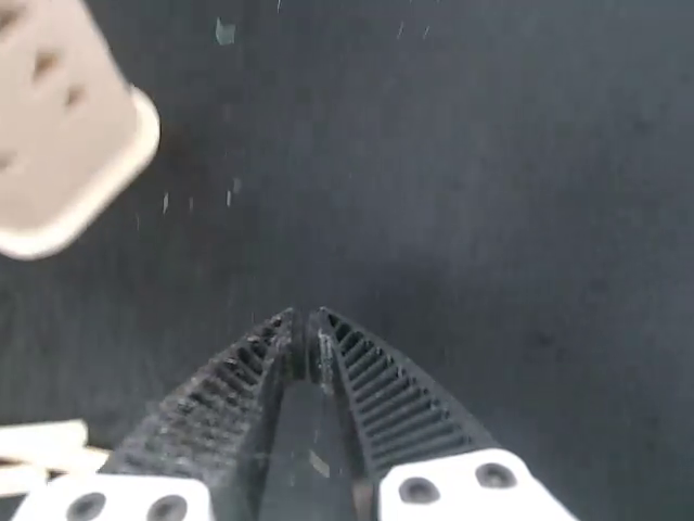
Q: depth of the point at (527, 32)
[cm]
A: The camera is 19.5 centimeters from the point at (527, 32).
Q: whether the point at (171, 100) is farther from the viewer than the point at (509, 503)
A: yep
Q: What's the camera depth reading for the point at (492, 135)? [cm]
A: Close to 18.4 centimeters.
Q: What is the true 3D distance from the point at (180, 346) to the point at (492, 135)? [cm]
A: About 13.4 centimeters apart.
